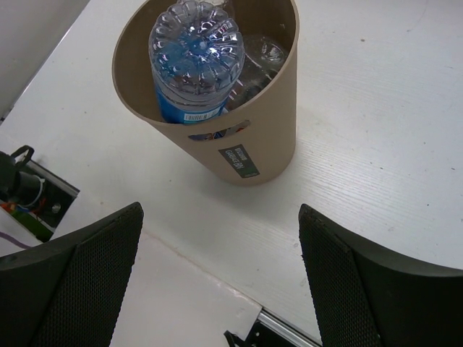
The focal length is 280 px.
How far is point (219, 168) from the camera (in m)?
0.379
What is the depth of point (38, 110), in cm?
67.4
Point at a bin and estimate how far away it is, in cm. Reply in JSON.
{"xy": [249, 157], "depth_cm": 34.6}
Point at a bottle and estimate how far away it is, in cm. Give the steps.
Location: (197, 46)
Edges: (152, 69), (243, 52)
Size in pixels = √((243 - 152)² + (69 - 52)²) = 93 px
True size ≈ 6.1 cm
Depth = focal length · true size / size in pixels = 280 · 6.1 / 93 = 18.4 cm
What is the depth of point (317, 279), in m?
0.115
